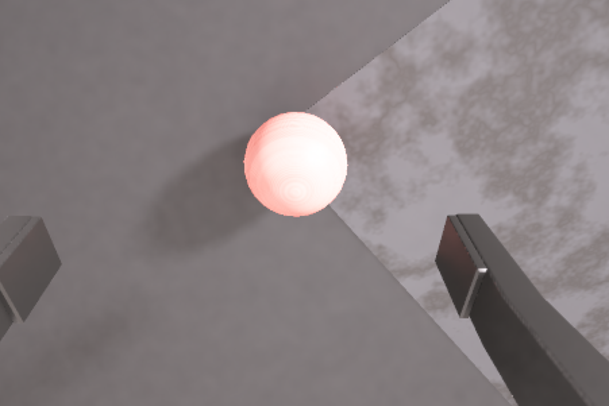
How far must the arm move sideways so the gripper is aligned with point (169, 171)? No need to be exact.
4 cm to the left

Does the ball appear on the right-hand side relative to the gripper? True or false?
True

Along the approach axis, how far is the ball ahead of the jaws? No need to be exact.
4 cm

